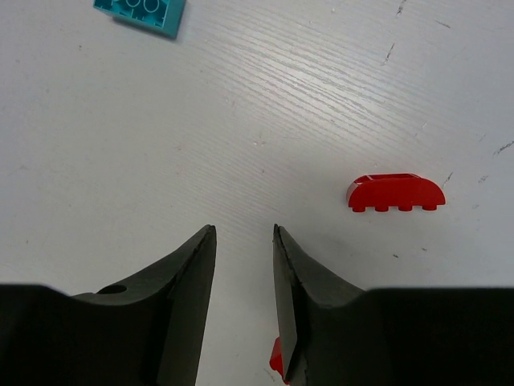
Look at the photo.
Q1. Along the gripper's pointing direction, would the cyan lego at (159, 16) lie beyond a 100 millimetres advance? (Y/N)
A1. Y

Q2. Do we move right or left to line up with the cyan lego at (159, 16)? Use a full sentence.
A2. For alignment with the cyan lego at (159, 16), the direction of travel is left.

